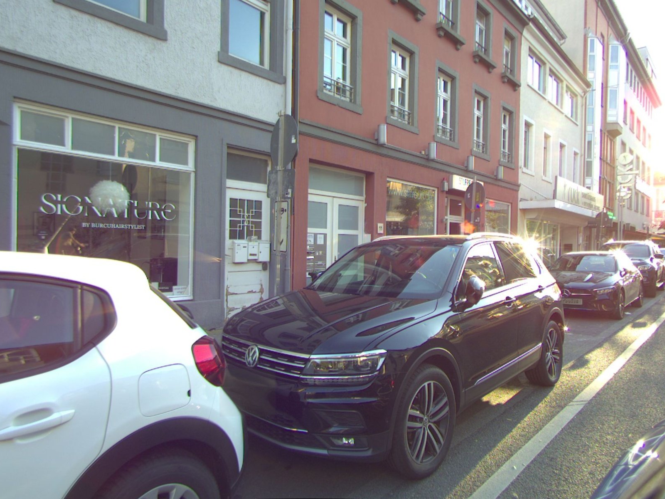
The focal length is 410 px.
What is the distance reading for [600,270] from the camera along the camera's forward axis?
388 inches

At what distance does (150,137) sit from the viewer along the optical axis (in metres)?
6.10

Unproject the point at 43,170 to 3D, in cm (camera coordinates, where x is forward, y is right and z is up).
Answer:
(928, -677, 178)

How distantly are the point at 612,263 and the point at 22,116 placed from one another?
12.8 m

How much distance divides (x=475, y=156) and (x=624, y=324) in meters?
6.73

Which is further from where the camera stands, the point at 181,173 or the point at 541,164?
the point at 541,164

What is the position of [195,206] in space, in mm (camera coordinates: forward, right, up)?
(6514, -2211, 663)

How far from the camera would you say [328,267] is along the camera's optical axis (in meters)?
4.44

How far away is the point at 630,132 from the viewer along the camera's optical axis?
33.2 m

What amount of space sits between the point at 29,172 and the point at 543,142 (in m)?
18.8

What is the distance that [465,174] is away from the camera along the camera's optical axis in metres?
12.8

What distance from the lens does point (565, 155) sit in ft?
70.3

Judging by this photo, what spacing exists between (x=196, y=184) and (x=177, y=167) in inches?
14.8

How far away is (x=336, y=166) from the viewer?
9.22 m

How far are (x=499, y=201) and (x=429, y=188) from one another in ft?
20.9

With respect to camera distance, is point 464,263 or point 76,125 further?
point 76,125

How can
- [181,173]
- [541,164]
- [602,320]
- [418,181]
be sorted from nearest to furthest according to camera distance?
[181,173] < [602,320] < [418,181] < [541,164]

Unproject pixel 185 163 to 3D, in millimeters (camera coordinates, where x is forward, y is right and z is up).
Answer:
(6428, -2351, 1320)

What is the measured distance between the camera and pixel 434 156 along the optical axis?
37.4 ft

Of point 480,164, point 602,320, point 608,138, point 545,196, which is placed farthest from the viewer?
point 608,138

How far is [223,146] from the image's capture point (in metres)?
6.79

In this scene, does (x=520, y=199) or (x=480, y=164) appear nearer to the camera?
(x=480, y=164)

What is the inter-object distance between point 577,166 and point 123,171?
22.9 metres
